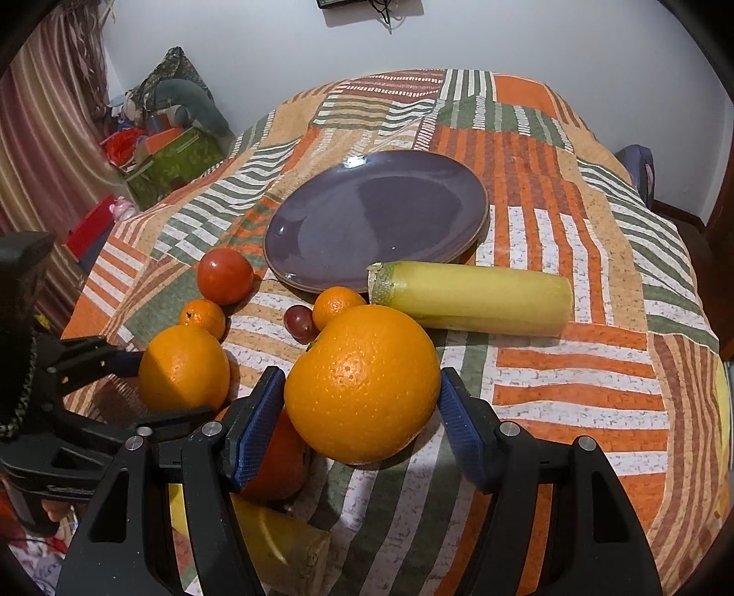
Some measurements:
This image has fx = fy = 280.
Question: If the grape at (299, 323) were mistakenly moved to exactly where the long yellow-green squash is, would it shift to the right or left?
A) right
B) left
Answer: A

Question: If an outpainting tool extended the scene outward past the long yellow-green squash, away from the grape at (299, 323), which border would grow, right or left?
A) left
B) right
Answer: B

